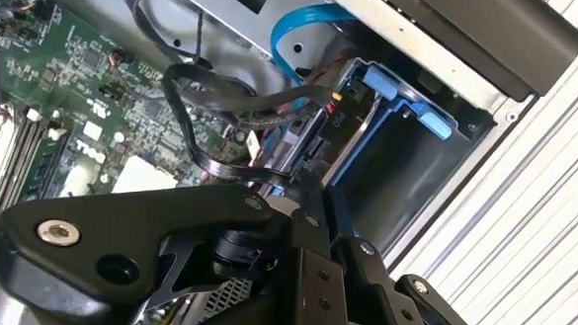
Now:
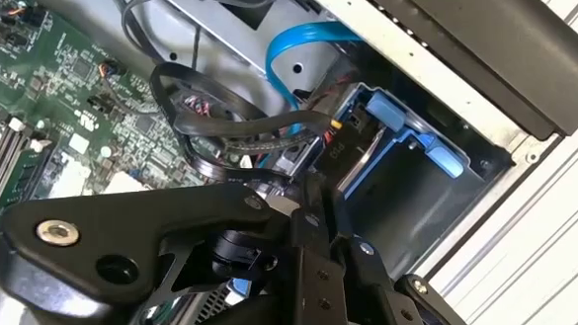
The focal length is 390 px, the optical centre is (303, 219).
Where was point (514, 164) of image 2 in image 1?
[495, 124]
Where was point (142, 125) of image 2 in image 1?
[152, 110]
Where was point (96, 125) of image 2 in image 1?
[108, 113]
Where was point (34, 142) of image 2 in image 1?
[51, 131]
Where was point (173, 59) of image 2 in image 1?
[177, 46]
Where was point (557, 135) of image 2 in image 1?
[533, 96]
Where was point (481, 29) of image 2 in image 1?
[462, 4]
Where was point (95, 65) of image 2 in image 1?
[104, 55]
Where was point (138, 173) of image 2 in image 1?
[150, 156]
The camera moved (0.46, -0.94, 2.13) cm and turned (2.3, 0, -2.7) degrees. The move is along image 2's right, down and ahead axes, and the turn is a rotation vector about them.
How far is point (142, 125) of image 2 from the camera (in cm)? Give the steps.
Same point in image 1: (152, 110)
Lens distortion: small
With the camera's turn undone = (152, 110) rotated by (-2.3, 0, 2.7) degrees = (158, 120)
Shift in x = 158 − 142 = 16 px
Pixels from centre = 158 − 303 = -145 px
Depth = (focal length × move right − pixels from centre × move ahead) ÷ shift = (390 × 0.46 − (-145) × 2.13) ÷ 16 = (179.4 − (-308.85)) ÷ 16 = 488.25 ÷ 16 = 30.5 cm
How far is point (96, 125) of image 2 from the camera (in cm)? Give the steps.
Same point in image 1: (108, 113)
Lens distortion: small
With the camera's turn undone = (108, 113) rotated by (-2.3, 0, 2.7) degrees = (115, 121)
Shift in x = 115 − 96 = 19 px
Pixels from centre = 115 − 303 = -188 px
Depth = (focal length × move right − pixels from centre × move ahead) ÷ shift = (390 × 0.46 − (-188) × 2.13) ÷ 19 = (179.4 − (-400.44)) ÷ 19 = 579.84 ÷ 19 = 30.5 cm
